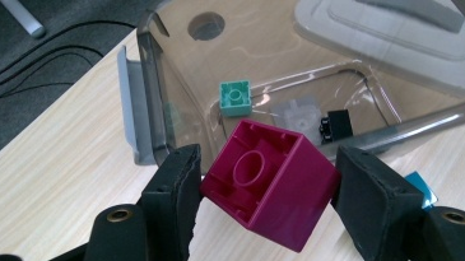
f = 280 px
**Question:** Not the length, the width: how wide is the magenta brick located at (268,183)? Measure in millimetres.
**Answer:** approx. 41 mm

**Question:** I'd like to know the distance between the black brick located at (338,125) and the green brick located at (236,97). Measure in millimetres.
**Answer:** approx. 109 mm

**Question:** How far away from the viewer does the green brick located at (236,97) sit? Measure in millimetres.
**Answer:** approx. 295 mm

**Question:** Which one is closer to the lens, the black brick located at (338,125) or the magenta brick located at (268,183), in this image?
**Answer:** the magenta brick

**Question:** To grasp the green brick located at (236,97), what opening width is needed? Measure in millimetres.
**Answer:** approx. 33 mm

